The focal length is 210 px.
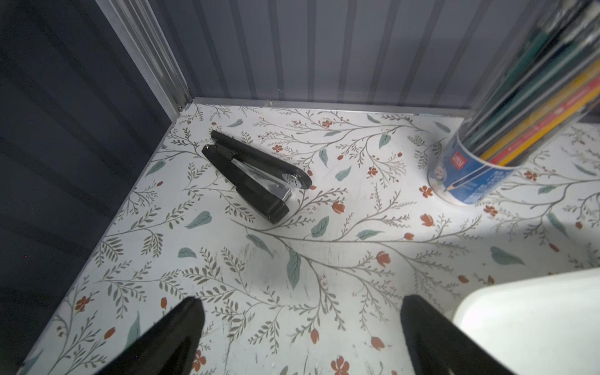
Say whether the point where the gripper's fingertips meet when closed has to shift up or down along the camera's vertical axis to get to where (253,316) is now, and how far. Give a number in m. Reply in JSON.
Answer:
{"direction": "down", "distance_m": 0.069}

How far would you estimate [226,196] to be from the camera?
28.2cm

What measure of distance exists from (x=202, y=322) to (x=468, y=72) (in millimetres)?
468

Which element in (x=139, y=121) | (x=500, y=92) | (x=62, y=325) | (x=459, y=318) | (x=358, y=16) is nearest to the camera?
(x=459, y=318)

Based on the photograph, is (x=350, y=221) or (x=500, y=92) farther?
(x=350, y=221)

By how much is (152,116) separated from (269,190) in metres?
0.296

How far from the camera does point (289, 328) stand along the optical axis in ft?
0.657

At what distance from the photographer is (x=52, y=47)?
0.791 feet

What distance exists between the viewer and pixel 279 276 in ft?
0.739

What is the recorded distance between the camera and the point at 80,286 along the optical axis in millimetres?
226

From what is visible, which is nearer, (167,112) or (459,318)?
(459,318)

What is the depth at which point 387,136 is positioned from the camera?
329mm

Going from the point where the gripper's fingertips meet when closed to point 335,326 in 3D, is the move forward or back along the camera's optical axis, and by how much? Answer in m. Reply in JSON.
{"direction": "forward", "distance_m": 0.105}

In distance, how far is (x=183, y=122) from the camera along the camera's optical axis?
362 millimetres

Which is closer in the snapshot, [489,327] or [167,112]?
[489,327]

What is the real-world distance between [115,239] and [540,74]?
0.430 metres

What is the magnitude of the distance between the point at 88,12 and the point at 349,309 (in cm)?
46.9

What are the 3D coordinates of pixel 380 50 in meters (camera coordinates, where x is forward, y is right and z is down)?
(0.334, 0.129, -0.203)

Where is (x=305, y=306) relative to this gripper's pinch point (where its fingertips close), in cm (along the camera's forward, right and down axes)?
(11.4, 0.5, 6.1)

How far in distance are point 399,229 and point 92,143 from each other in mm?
419

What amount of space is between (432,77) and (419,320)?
39.6cm

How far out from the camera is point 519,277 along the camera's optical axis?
8.54 inches

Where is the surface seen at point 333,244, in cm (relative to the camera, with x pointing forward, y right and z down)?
(24.2, 3.9, 6.2)

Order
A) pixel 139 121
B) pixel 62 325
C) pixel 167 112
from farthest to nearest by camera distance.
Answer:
pixel 167 112 → pixel 139 121 → pixel 62 325

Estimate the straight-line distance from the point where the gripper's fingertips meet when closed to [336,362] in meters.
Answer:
0.135

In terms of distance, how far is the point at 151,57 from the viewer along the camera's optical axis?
35.8 cm

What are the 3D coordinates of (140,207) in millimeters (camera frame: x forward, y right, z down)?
(275, -208, 26)
